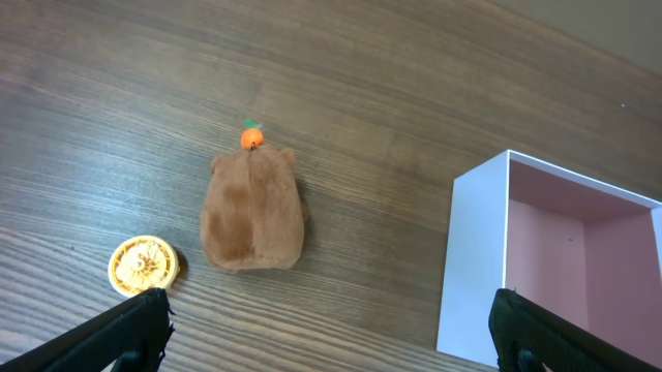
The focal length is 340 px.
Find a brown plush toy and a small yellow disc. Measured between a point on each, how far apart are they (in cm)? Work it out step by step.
Brown plush toy: pixel (253, 211), depth ≈ 25.3 cm
Small yellow disc: pixel (144, 266), depth ≈ 27.4 cm
Difference in the image plane ≈ 10.6 cm
Depth difference = 27.4 − 25.3 = 2.1 cm
Total distance = √(difference in the image plane² + depth difference²) = √(10.6² + 2.1²) = 10.8 cm
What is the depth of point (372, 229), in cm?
35.5
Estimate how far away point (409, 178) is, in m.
0.384
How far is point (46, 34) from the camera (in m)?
0.337
